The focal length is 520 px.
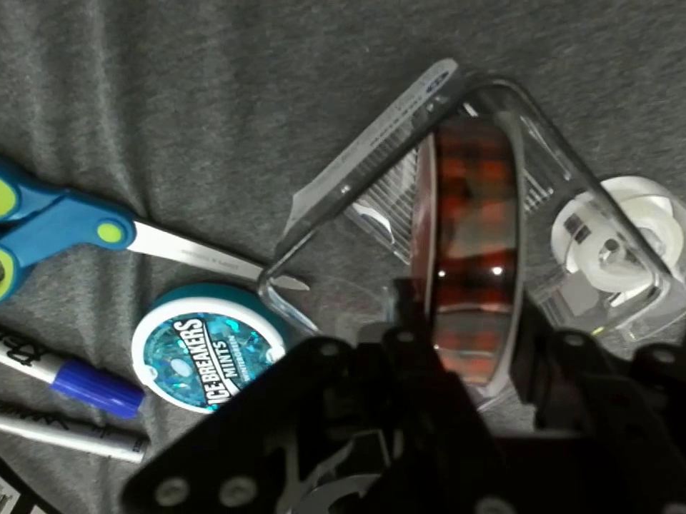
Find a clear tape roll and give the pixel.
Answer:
[609,236]

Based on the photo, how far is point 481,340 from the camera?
0.489ft

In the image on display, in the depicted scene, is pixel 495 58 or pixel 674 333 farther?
pixel 674 333

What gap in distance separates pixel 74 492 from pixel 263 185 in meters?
0.263

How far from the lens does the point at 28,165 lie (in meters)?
0.228

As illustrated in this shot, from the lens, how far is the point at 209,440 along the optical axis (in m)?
0.091

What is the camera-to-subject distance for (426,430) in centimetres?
8.7

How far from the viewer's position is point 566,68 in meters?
0.206

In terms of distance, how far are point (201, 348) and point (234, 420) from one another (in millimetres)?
173

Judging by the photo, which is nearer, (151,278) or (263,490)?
(263,490)

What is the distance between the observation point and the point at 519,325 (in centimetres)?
14.4

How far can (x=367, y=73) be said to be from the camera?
207mm

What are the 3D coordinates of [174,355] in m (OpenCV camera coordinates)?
(-0.083, 0.049, 0.263)

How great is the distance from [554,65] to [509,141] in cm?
7.7

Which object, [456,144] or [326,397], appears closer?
[326,397]

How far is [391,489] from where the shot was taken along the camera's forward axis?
0.274 ft

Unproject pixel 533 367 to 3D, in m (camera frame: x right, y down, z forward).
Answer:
(0.051, 0.029, 0.137)

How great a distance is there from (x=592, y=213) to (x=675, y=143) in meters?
0.045

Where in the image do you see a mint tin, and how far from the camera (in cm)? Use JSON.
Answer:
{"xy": [212, 350], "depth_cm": 26.1}
